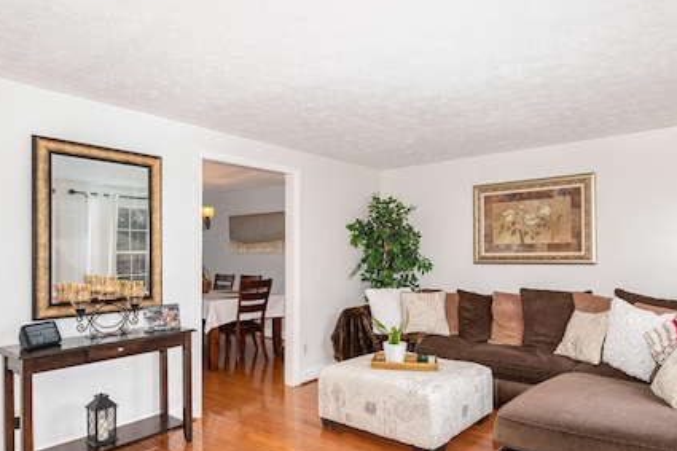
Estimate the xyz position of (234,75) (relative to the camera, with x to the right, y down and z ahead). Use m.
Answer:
(-0.59, -0.85, 2.68)

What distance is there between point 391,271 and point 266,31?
3.56 m

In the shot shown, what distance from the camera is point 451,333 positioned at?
453 cm

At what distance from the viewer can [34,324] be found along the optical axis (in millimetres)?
2703

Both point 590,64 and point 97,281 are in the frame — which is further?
point 97,281

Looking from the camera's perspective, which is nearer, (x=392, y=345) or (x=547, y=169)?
(x=392, y=345)

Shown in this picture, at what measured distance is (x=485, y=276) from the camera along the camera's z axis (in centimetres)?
492

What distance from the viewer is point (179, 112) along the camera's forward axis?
3.39 meters

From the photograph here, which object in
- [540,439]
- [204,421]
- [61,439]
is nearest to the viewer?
[540,439]

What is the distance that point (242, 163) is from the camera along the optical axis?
4.14m

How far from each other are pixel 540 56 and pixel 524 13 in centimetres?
51

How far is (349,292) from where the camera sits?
17.3ft

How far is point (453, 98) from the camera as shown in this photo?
3.09m

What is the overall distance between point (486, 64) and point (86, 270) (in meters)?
2.76

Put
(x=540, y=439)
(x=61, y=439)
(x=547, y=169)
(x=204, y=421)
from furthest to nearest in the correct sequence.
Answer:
(x=547, y=169), (x=204, y=421), (x=61, y=439), (x=540, y=439)

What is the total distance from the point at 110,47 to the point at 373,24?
1302 mm

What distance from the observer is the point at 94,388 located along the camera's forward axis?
311 cm

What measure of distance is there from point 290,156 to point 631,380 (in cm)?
340

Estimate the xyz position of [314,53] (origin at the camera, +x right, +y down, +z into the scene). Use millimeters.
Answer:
(-120, -878, 2392)

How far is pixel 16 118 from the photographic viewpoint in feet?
9.22

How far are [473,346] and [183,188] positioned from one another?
9.22ft

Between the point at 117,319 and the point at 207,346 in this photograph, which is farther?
the point at 207,346

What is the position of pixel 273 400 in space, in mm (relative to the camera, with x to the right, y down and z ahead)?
(-581, 1570, 4088)
